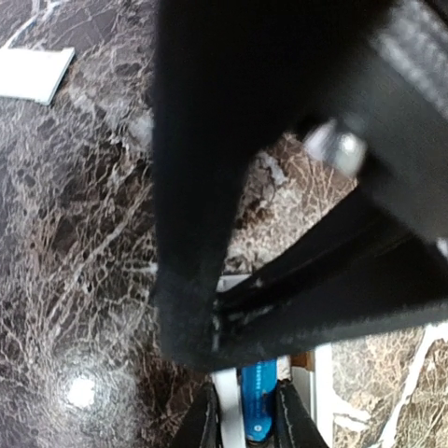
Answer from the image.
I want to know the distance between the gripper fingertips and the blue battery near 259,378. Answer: 1.4 centimeters
